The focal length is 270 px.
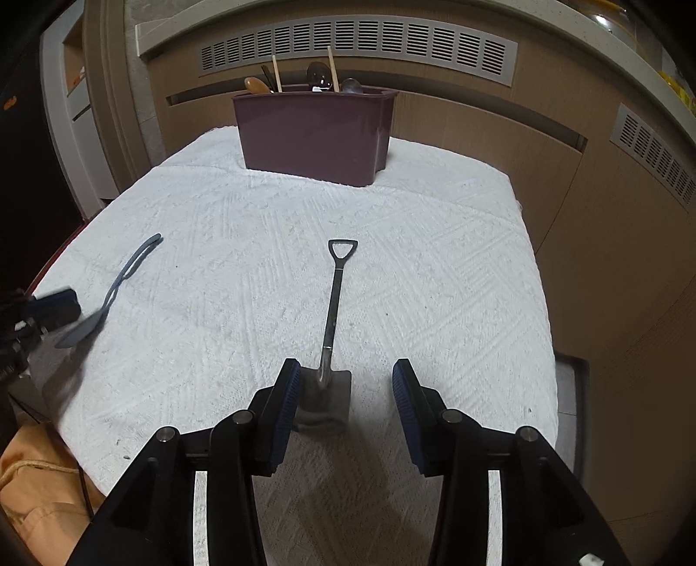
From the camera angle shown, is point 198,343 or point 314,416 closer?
point 314,416

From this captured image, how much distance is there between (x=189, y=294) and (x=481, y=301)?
0.726 ft

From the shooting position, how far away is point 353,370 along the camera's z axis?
0.148m

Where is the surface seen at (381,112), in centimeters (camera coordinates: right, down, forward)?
(3.5, -18.1, 21.9)

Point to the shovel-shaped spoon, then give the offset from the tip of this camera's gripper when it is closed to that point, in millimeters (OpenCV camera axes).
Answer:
[333,313], offset (-10, -25, 43)

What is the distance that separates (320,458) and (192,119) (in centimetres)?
69.6

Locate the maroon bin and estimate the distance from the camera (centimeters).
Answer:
[316,130], 24.0 centimeters

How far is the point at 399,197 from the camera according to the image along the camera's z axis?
26.2cm

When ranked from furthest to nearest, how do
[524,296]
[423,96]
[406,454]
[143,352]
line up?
[423,96] → [524,296] → [143,352] → [406,454]

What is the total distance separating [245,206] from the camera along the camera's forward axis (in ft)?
0.830

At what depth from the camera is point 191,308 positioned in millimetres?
171

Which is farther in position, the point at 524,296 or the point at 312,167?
the point at 312,167

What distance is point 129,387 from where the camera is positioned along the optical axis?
12.9cm

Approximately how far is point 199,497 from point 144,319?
0.447ft

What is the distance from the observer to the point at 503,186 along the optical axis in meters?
0.307

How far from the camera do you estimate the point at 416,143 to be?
0.377m

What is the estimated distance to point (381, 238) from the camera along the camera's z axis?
22.1 cm

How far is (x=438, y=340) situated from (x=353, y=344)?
0.178 ft

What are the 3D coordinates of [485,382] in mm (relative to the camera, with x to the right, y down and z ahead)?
(85, 53, 142)
